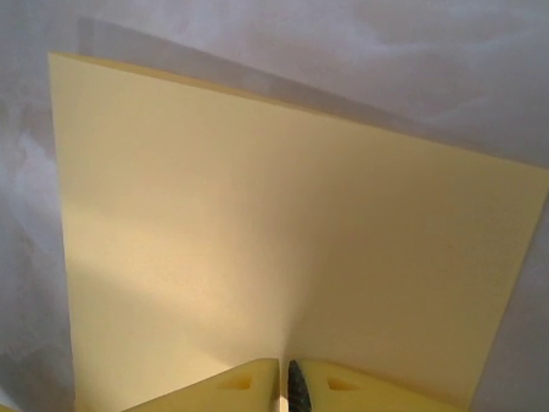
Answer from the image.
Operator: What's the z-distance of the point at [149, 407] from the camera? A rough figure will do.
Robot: 7 centimeters or so.
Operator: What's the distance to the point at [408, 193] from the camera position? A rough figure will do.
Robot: 7 centimeters, roughly.
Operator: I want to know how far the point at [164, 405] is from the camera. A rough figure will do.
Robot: I'd say 7 centimeters.
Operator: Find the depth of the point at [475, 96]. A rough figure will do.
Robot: Roughly 7 centimeters from the viewpoint.
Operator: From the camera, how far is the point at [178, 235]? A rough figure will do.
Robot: About 10 centimeters from the camera.
